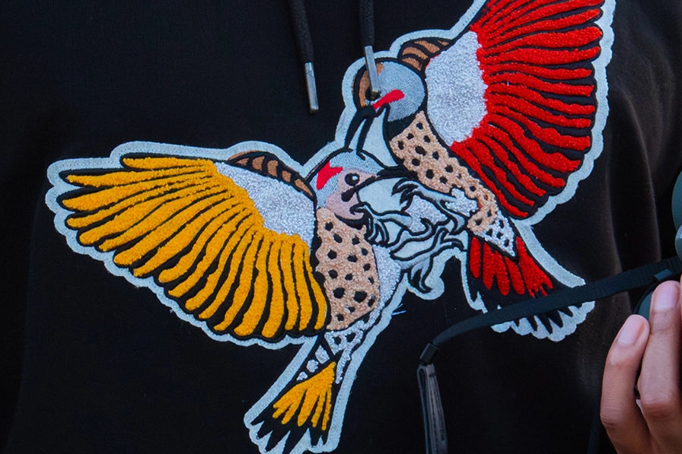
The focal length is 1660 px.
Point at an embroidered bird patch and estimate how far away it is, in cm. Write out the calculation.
Position in the image: (374, 195)
Edges: (168, 304), (609, 55)
Apparent size = √((609 − 168)² + (304 − 55)²) = 506 px
Real size ≈ 24.8 cm
Distance from the camera = focal length × real size / apparent size = 1660 × 24.8 / 506 = 81.4 cm
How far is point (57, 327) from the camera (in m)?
0.768
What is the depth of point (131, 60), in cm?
78.0
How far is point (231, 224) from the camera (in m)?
0.796
